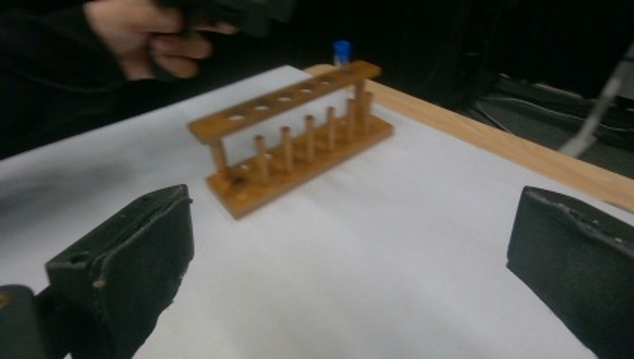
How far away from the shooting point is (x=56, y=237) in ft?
1.04

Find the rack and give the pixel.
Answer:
(299, 142)

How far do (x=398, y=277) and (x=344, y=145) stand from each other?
7.05 inches

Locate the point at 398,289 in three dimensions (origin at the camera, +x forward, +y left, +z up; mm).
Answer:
(263, -66, -89)

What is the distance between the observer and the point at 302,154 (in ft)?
1.26

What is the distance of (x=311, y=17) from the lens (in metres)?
1.44

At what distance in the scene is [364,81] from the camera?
16.44 inches

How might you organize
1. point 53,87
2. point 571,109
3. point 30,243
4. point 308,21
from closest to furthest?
point 53,87
point 30,243
point 308,21
point 571,109

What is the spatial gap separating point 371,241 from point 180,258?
0.784 ft

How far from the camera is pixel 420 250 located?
0.29 metres

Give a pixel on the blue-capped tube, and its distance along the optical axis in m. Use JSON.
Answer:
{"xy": [341, 51], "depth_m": 0.367}

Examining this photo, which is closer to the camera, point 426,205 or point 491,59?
point 426,205

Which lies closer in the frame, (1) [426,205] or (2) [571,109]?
(1) [426,205]

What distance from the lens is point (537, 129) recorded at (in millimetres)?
1587

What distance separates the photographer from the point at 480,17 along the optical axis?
57.07 inches

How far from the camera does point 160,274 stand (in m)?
0.07

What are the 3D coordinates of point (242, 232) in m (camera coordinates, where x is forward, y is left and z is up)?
(0.315, 0.071, -0.052)

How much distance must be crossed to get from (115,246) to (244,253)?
9.56 inches

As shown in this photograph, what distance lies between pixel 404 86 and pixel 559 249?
1663 mm
